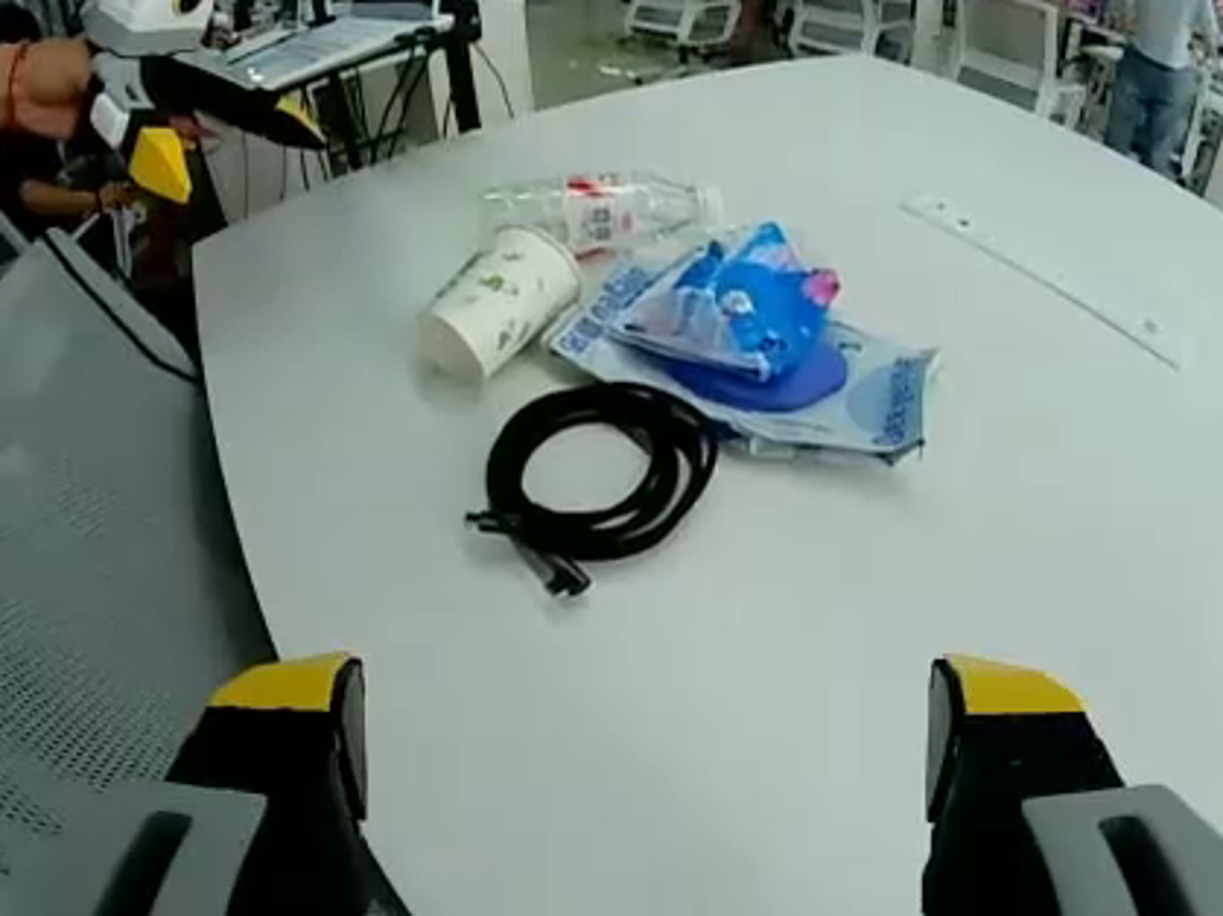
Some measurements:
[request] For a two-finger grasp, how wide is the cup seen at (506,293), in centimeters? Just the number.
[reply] 5.8
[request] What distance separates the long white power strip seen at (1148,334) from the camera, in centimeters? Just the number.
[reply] 37.1
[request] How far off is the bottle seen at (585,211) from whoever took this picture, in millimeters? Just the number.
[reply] 415
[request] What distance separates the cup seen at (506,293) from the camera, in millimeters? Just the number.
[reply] 330
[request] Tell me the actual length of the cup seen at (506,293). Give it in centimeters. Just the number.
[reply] 9.9
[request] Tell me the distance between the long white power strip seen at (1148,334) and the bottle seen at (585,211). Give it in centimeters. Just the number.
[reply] 46.2
